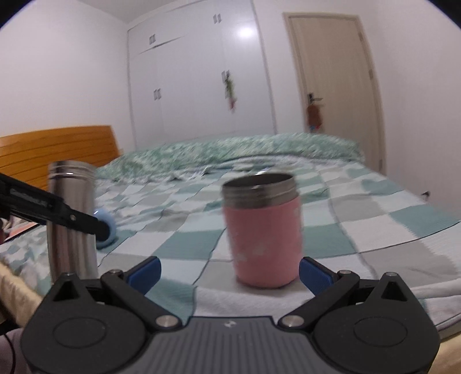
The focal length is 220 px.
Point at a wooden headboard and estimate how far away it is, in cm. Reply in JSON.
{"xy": [58, 150], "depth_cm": 131.5}
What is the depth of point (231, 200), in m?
0.201
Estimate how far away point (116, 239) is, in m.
0.404
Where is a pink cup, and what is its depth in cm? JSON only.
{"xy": [264, 230], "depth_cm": 19.3}
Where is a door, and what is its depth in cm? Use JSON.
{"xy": [331, 86], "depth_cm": 181.7}
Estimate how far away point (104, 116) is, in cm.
193.7
